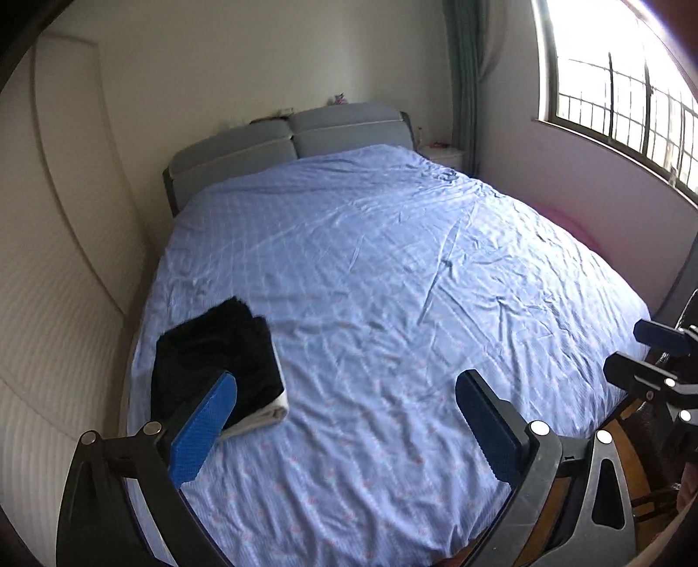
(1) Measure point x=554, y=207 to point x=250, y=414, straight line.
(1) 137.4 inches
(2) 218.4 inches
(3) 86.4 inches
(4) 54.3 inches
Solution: 3
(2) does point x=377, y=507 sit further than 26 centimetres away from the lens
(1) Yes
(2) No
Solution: 1
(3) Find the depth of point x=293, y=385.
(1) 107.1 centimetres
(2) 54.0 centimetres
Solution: 2
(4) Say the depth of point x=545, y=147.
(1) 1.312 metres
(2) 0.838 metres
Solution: 1
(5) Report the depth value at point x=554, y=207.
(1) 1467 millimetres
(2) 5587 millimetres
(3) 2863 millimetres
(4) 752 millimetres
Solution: 1
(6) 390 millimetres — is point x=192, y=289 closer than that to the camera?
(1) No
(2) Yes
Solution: 1
